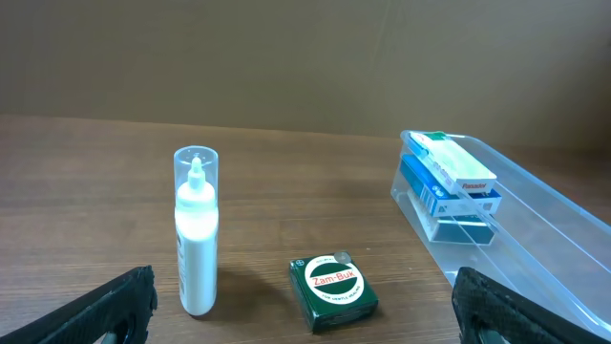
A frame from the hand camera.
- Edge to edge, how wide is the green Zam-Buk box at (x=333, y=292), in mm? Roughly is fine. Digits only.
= 65
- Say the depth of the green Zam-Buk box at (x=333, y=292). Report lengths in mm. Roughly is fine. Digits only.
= 273
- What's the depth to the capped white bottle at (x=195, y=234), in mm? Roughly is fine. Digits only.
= 212
